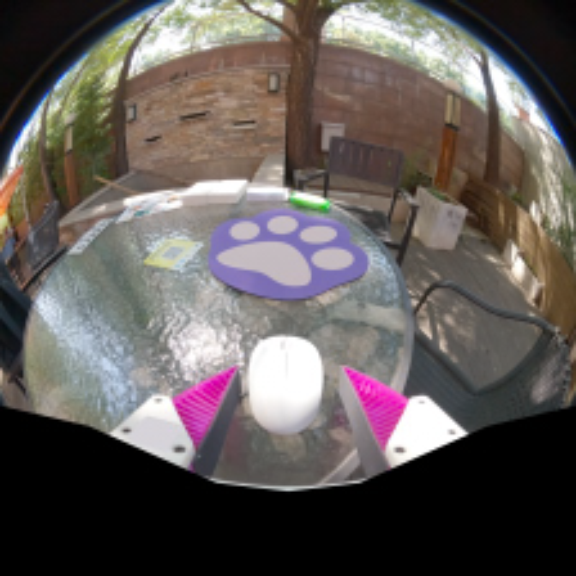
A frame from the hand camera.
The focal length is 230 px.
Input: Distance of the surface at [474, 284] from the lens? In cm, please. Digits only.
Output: 150.4
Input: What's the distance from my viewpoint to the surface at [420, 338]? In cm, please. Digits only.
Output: 61.0
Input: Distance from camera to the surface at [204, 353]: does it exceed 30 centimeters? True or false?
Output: False.
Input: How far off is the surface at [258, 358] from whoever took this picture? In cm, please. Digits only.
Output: 18.4
